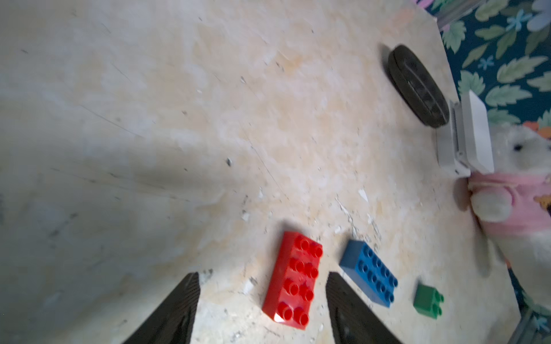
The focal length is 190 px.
<question>Less than 65 cm from the camera: is that where the surface at (459, 119) is? (Y/N)</question>
<answer>Y</answer>
<question>What's the distance from my viewpoint to the surface at (137, 69)? Answer in a sentence.</question>
<answer>I'd estimate 14.9 cm.</answer>
<question>What is the direct line distance between the red brick seen at (293, 279) and the surface at (274, 283)? Answer in a sentence.</question>
<answer>They're about 1.6 cm apart.</answer>
<question>Is the separation between the red brick seen at (293, 279) and the camera under 11 cm? (Y/N)</question>
<answer>N</answer>
<question>What distance separates the surface at (295, 325) from the camera? Answer in a sentence.</question>
<answer>That's 14.9 cm.</answer>
<question>Tell me which of the surface at (360, 294) and the surface at (88, 16) sits nearer to the lens. Answer in a sentence.</question>
<answer>It looks like the surface at (360, 294) is nearer.</answer>
<question>How far back from the lens is the surface at (274, 283)? Answer in a sentence.</question>
<answer>It's roughly 15.8 cm from the lens.</answer>
<question>Is the surface at (459, 279) less than 20 cm away from where the picture was taken? (Y/N)</question>
<answer>N</answer>
